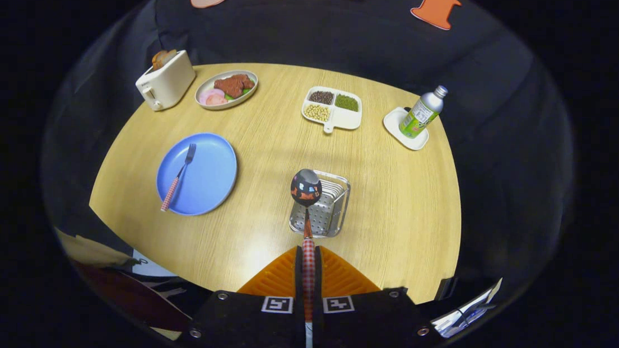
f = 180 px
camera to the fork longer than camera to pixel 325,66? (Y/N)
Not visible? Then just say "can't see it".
N
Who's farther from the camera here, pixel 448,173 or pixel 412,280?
pixel 448,173
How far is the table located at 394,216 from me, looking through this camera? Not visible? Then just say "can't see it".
around 34.5cm
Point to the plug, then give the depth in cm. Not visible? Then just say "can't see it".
can't see it
